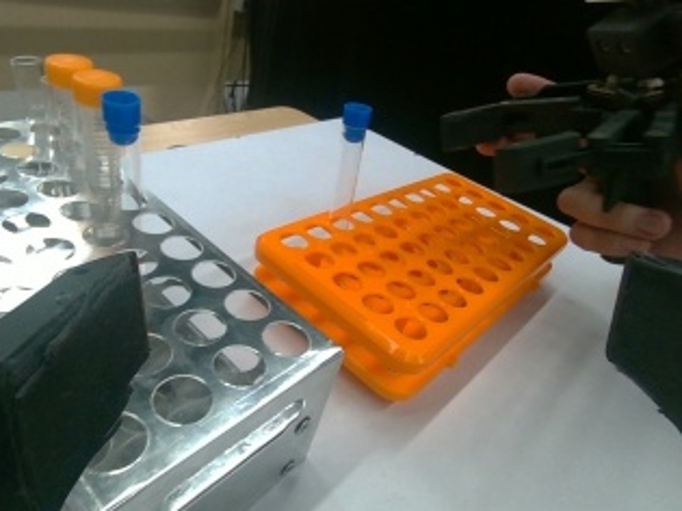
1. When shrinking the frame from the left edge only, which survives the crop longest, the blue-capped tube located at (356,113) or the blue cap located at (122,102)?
the blue-capped tube
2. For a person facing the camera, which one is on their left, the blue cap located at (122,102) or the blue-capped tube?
the blue-capped tube
